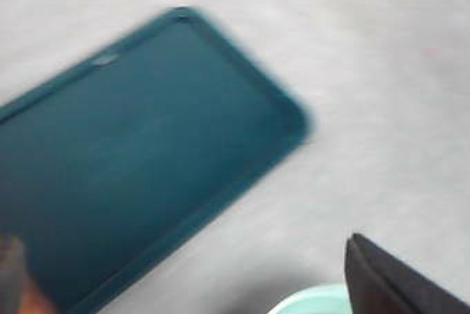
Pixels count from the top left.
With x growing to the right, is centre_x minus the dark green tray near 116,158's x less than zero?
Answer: no
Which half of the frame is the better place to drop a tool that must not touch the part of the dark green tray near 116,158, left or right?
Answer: right
